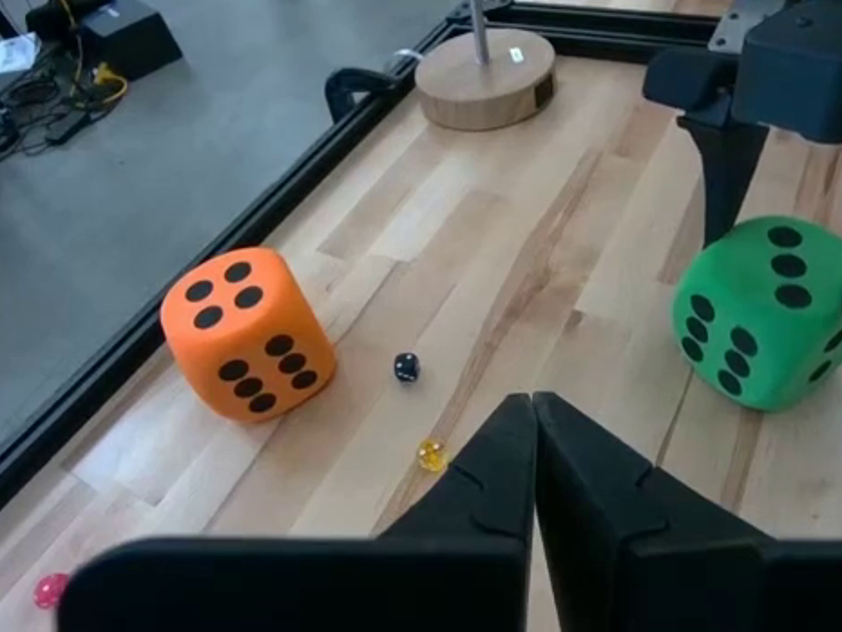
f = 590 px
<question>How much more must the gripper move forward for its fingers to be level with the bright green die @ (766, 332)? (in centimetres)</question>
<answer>~17.1 cm.</answer>
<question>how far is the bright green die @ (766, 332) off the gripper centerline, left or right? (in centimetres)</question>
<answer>Right: 13.1 cm.</answer>
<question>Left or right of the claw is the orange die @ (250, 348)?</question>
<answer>Left.</answer>
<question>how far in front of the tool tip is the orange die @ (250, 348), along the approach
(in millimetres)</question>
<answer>~210 mm.</answer>
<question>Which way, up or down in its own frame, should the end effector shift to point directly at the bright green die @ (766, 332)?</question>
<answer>Down.</answer>
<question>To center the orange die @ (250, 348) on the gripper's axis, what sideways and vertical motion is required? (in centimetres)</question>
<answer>Left: 14.1 cm, then down: 7.8 cm.</answer>
